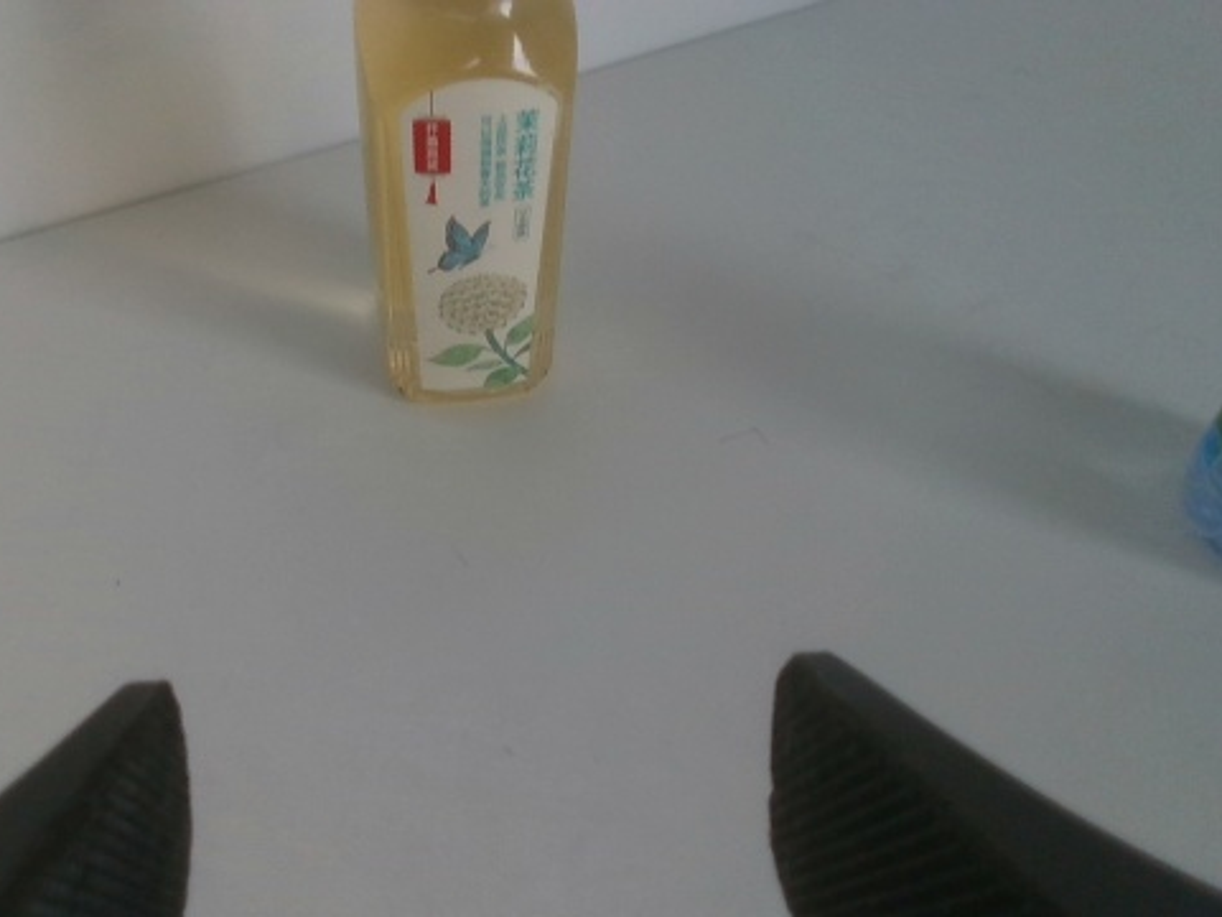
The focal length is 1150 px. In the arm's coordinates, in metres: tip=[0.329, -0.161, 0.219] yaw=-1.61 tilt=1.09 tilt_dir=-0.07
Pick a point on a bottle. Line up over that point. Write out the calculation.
Bottle: at (464, 62)
Where the gripper would land: below the image
Offset right in the image ≈ 0.004 m
Offset up in the image ≈ 0.212 m
Image right, in the arm's axes = (cos(yaw), sin(yaw)) = (cos(-1.61), sin(-1.61)) = (-0.039, -0.999)
Image up, in the arm's axes = (-sin(yaw), cos(yaw)) = (0.999, -0.039)
Move = offset right × image right + offset up × image up = 0.004 × (-0.039, -0.999) + 0.212 × (0.999, -0.039) = (0.212, -0.012) m
Target = tip + move = (0.329, -0.161) + (0.212, -0.012) = (0.541, -0.173) m
Length of the move = √(0.212² + (-0.012)²) = 0.212 m
Lined up before moving (within 0.02 m)? 0.212 ≥ 0.02, so no
